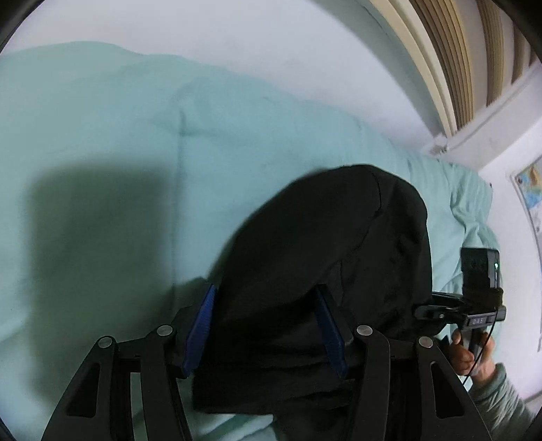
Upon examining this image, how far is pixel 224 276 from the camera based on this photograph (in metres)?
0.122

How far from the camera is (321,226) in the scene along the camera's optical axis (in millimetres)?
129

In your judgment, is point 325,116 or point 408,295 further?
point 325,116

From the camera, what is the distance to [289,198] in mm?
151

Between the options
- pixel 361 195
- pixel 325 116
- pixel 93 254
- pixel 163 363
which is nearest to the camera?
pixel 163 363

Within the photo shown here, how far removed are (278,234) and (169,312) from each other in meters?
0.080

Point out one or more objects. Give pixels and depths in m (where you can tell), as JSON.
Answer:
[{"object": "mint-green bedcover", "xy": [132, 140], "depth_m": 0.102}, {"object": "large black garment", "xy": [327, 259], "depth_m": 0.122}, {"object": "white wall", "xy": [237, 35]}]

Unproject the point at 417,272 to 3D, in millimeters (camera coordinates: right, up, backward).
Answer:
(141, -48, -168)

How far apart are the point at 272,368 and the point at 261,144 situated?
6.10 inches

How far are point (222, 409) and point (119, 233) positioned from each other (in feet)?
0.384

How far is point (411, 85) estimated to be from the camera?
0.332 meters

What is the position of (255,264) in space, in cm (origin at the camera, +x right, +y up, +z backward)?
(-0.8, -2.4, -11.8)

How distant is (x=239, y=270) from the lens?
0.390ft

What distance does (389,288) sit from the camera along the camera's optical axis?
0.534 ft

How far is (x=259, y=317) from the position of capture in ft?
0.354

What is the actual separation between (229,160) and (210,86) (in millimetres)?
71

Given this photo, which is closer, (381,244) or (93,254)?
(93,254)

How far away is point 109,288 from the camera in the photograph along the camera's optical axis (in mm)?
87
